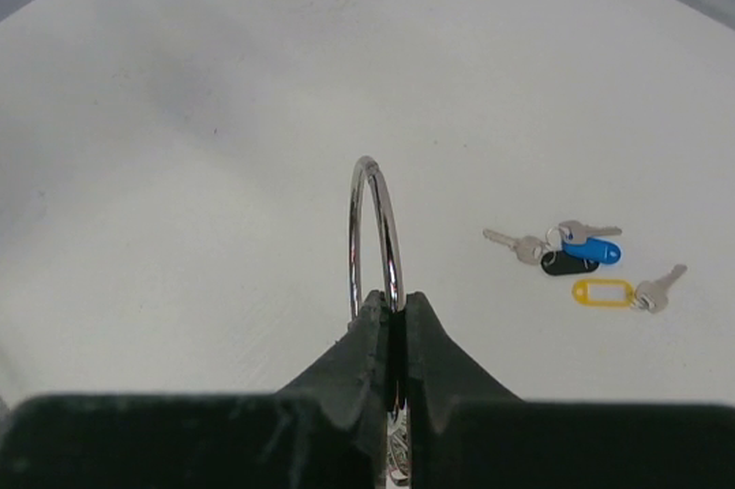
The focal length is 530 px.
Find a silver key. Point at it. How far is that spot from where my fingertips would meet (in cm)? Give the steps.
Where the fingertips would meet: at (399, 302), depth ≈ 14.9 cm
Silver key: at (528, 248), depth ≈ 44.5 cm
Ahead = object depth - fingertip depth = 44.5 - 14.9 = 29.6 cm
Right of the fingertips ≈ 10.5 cm
Down from the fingertips ≈ -1.0 cm
Total distance = √(ahead² + right² + down²) = √(29.6² + 10.5² + (-1.0)²) = 31.4 cm
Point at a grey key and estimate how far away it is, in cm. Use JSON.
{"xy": [576, 232], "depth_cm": 44.8}
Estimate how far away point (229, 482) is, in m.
0.031
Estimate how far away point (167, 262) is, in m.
0.449
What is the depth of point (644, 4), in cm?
55.5
